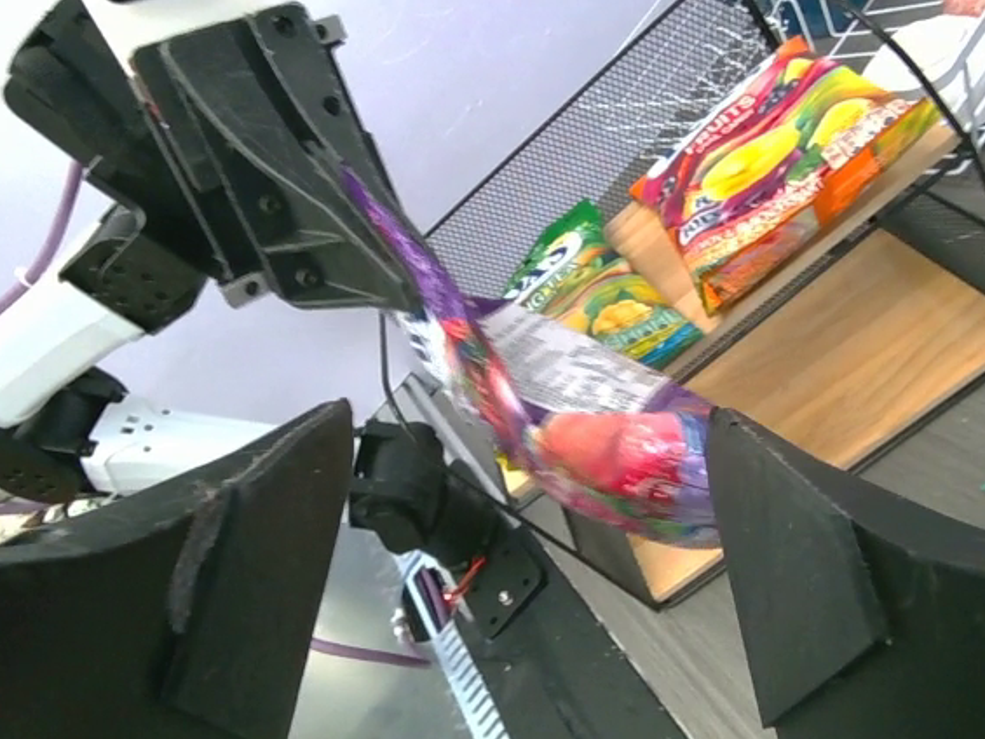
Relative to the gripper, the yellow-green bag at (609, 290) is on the right.
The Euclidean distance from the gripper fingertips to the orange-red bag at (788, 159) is 23 cm.
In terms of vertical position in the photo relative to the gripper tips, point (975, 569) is further down.
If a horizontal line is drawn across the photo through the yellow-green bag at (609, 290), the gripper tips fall below it.
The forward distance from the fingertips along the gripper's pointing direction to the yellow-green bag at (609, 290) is 18 cm.
